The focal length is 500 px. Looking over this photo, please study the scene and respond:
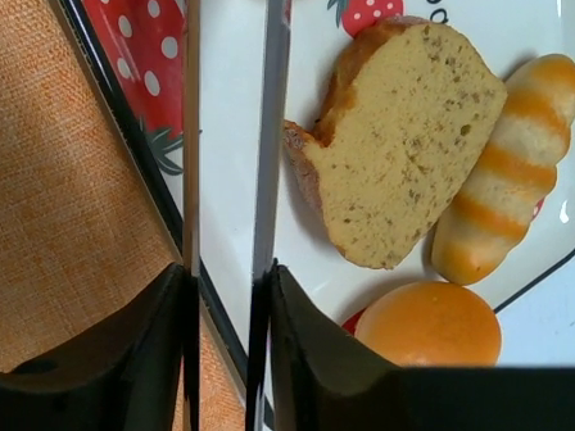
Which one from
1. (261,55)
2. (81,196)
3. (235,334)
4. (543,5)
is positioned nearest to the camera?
(81,196)

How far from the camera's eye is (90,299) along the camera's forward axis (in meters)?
0.189

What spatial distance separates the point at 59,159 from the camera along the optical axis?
0.548 feet

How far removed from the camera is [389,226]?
0.240m

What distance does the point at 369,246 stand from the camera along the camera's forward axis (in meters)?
0.238

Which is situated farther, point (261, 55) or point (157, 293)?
point (261, 55)

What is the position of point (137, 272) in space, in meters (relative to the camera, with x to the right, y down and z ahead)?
(-0.059, 0.023, 0.195)

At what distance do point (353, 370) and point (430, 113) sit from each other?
18.0 cm

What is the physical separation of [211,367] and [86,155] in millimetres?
111

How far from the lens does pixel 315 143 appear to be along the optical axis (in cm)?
20.5

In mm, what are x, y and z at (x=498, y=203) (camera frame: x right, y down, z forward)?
(106, -6, 260)

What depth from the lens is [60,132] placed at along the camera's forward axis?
164mm

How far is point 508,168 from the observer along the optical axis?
256mm

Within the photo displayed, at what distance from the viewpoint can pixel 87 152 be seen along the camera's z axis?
17.1 cm

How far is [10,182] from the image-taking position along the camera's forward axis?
0.163m

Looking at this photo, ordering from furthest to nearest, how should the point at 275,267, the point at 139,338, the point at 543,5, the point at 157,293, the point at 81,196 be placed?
the point at 543,5 > the point at 81,196 > the point at 275,267 > the point at 157,293 > the point at 139,338

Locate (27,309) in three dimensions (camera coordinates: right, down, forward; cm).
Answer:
(-9.7, 3.5, 18.0)

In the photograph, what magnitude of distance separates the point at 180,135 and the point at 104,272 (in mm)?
61

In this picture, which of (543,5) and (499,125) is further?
(543,5)

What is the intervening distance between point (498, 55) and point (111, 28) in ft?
0.661

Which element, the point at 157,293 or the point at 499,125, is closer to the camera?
the point at 157,293

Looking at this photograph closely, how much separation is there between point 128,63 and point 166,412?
0.124m

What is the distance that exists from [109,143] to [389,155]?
4.78 inches
